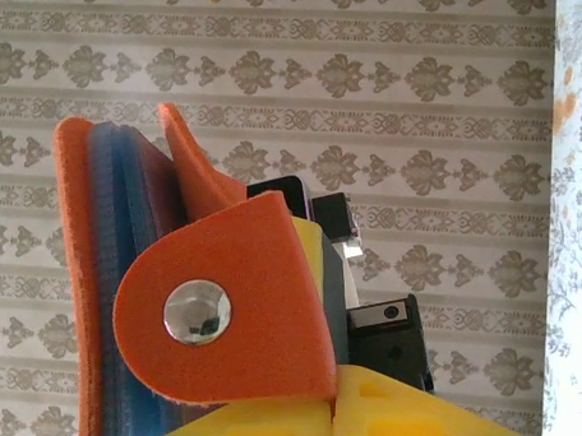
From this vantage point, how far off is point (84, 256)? 9.6 centimeters
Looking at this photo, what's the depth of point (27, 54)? 82.7 centimeters
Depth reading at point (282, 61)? 76.3 centimeters
